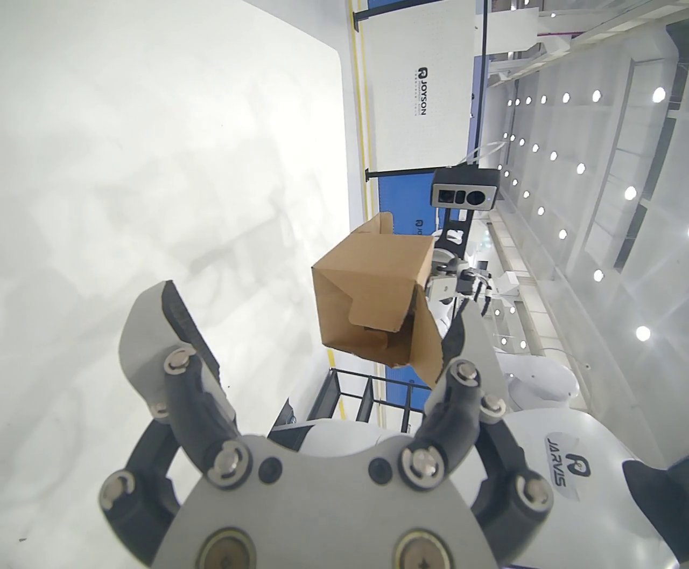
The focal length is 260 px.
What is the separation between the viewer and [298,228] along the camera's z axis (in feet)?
1.554

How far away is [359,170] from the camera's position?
2806 mm

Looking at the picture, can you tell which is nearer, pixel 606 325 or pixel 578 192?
pixel 606 325

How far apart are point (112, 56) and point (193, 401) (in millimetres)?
255

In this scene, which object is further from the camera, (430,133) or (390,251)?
(430,133)

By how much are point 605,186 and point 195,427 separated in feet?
19.546

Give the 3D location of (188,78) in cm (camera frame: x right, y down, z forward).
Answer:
(-13.4, -19.9, 23.1)

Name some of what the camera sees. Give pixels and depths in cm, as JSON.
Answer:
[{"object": "carton", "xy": [372, 286], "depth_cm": 18.4}]

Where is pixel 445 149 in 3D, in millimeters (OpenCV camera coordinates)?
(1201, -1434, 2594)

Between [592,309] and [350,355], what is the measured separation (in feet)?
14.365

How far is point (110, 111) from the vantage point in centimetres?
17.5

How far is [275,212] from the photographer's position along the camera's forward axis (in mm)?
398

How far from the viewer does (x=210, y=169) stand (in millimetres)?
271

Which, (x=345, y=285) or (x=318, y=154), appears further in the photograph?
(x=318, y=154)

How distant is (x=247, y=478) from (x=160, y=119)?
0.278 meters

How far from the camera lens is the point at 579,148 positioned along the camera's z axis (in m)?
4.139

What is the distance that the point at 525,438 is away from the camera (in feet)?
1.302

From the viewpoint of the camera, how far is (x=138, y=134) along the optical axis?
19.7 centimetres
